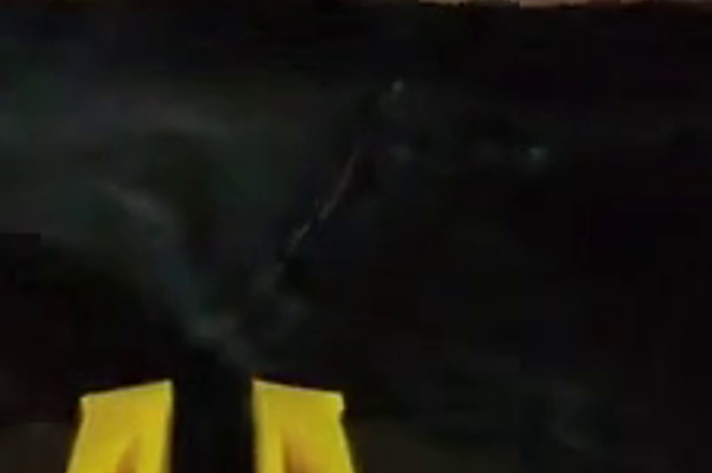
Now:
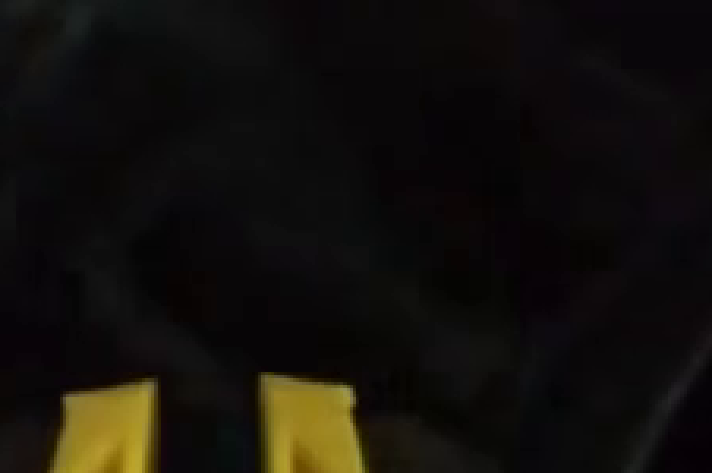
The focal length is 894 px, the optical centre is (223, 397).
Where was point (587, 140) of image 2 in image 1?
out of view
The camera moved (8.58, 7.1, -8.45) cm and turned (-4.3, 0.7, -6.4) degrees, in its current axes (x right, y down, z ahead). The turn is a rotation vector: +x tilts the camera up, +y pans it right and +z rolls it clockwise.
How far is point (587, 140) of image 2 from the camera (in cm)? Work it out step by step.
Same point in image 1: out of view, so can't triangulate
Depth ≈ 30.4 cm
